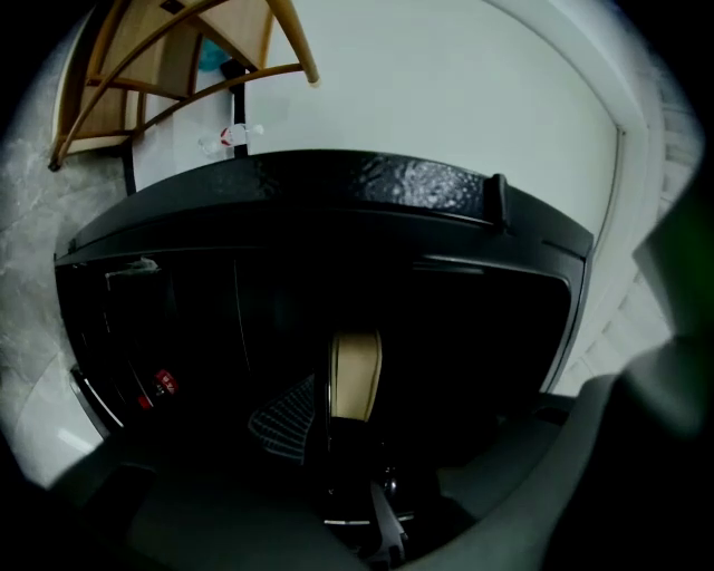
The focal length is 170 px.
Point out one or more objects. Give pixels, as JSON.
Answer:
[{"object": "shelf", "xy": [283, 422]}]

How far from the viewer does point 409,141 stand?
0.443m

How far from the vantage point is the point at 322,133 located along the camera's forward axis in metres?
0.429

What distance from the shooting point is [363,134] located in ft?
1.421

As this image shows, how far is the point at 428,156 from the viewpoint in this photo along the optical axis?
467 mm

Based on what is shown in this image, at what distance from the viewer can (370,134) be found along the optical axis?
0.433 meters

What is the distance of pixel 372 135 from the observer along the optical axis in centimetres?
43.6

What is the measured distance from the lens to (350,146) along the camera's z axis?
1.493 feet
